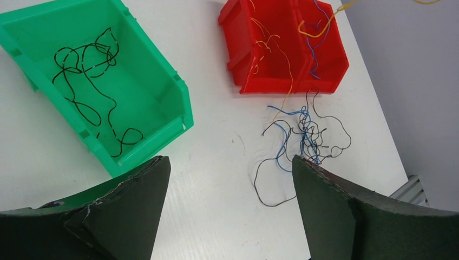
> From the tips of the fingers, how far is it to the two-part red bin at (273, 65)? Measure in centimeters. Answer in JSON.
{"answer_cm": 34.6}
